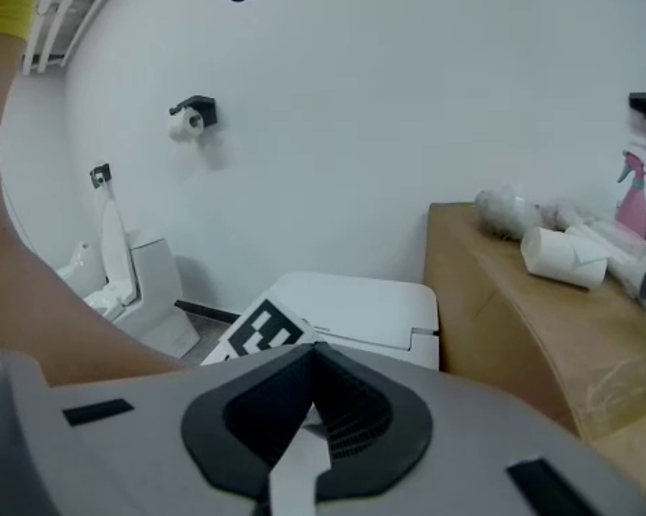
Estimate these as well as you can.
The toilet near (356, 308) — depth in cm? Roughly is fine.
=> Around 43 cm.
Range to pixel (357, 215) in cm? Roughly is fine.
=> Close to 63 cm.
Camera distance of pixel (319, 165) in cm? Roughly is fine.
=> Roughly 60 cm from the viewpoint.
